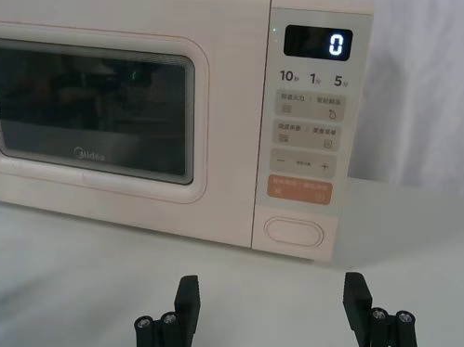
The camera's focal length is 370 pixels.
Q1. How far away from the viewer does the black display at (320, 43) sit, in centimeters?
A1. 28.9 centimeters.

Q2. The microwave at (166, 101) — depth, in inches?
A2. 13.5 inches.

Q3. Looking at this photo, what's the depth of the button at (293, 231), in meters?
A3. 0.356 meters.

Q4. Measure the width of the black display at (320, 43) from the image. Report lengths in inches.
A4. 0.9 inches.

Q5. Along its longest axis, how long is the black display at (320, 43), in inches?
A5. 2.1 inches.

